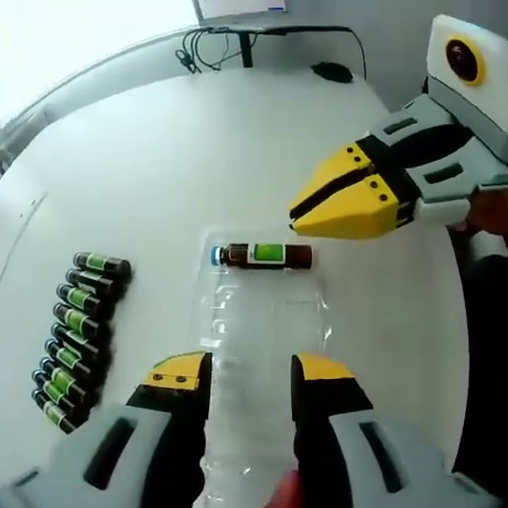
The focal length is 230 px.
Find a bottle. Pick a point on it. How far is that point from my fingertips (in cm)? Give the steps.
Where the fingertips would meet: at (243, 349), depth: about 12.4 cm
Bottle: at (242, 256), depth: about 16.6 cm
Forward = object depth - fingertip depth = 16.6 - 12.4 = 4.2 cm
Right of the fingertips: about -0.1 cm
Down from the fingertips: about -5.4 cm
Total distance = sqrt(forward^2 + right^2 + down^2) = sqrt(4.2^2 + (-0.1)^2 + (-5.4)^2) = 6.8 cm
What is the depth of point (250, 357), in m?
0.140
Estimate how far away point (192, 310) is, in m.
0.161
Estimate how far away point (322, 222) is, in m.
0.116
